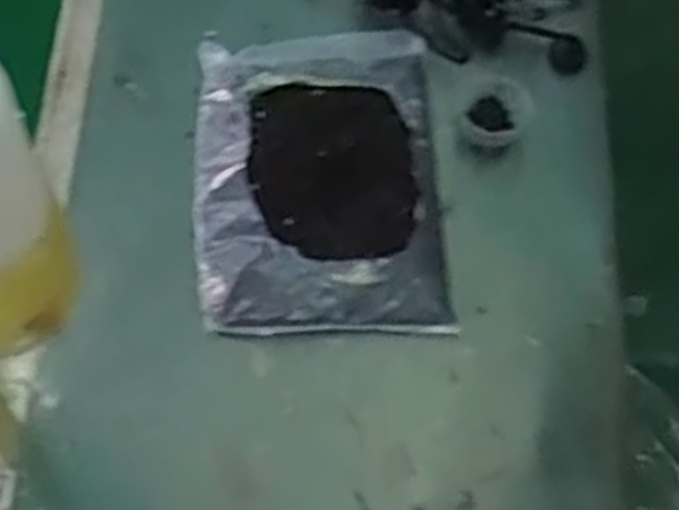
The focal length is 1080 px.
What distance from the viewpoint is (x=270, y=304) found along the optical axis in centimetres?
92.4

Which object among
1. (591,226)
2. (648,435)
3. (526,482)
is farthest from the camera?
(648,435)

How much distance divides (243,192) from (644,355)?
0.979 metres

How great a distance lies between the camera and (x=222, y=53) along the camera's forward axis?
1.020 meters

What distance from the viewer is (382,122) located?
100.2 cm

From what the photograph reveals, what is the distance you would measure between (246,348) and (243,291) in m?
0.051

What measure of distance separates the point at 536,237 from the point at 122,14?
1.513 ft

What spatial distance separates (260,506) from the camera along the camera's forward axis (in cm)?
85.1

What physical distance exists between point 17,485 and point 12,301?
12.27 inches

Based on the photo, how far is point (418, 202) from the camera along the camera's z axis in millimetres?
958

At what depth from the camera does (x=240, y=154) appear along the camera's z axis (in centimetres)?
97.6

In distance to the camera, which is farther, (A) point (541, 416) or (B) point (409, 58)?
(B) point (409, 58)

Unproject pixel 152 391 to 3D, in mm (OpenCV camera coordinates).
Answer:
(-155, 113, 883)

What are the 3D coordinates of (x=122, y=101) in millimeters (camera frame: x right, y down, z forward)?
(-207, -146, 1022)

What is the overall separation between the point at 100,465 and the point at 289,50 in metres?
0.438

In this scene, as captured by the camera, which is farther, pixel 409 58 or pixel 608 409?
pixel 409 58

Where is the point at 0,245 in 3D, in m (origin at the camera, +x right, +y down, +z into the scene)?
(-0.178, -0.005, 0.556)

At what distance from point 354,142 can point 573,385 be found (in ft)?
0.939

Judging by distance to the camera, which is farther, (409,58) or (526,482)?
(409,58)

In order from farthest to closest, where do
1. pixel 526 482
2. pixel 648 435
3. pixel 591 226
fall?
pixel 648 435 → pixel 591 226 → pixel 526 482

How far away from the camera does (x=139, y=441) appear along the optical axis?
867 mm

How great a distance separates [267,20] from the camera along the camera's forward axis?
1078 millimetres

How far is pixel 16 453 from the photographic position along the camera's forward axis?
857 mm
